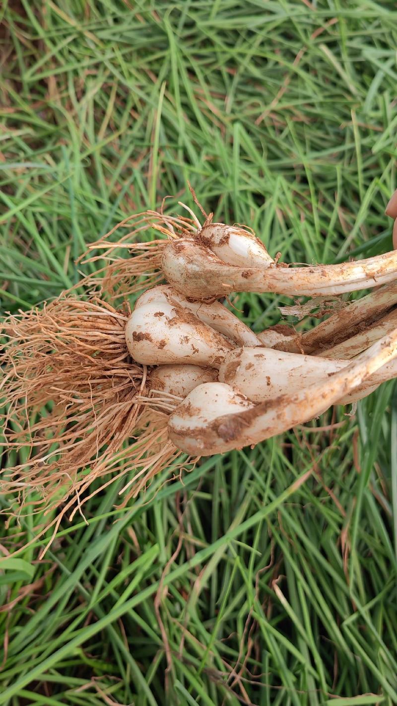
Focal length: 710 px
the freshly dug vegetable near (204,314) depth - 279 millimeters.
